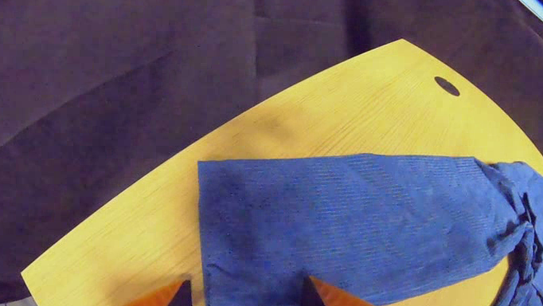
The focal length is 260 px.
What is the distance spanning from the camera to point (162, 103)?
0.527 meters

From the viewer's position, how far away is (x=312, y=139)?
22.1 cm

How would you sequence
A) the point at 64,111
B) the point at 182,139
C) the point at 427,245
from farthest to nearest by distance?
the point at 182,139, the point at 64,111, the point at 427,245

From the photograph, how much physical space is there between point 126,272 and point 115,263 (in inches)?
0.41

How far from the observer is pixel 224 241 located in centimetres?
15.1

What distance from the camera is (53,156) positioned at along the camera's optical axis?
0.381 meters

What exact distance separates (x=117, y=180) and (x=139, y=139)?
149mm

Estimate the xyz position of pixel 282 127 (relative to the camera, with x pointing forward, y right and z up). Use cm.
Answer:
(22.3, 1.0, 2.5)

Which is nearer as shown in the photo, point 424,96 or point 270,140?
point 270,140

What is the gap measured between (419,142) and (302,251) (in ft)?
0.651

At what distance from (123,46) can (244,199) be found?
1.315ft

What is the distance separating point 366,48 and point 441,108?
0.374 m

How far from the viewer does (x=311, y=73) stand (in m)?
0.729

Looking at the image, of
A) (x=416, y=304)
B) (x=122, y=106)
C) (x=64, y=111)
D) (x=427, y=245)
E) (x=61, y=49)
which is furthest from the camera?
(x=122, y=106)

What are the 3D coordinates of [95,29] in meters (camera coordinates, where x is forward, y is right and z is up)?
(0.295, -0.271, 0.250)

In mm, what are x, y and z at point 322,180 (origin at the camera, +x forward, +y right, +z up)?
(193, 39, -23)

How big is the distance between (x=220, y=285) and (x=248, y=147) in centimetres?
11.9

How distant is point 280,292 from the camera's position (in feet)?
0.444

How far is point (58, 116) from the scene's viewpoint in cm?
34.6

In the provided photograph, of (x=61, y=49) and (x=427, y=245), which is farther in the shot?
(x=61, y=49)

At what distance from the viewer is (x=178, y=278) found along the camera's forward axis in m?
0.129

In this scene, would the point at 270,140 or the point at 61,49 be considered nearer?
the point at 270,140

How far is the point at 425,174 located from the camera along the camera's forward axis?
0.220 metres
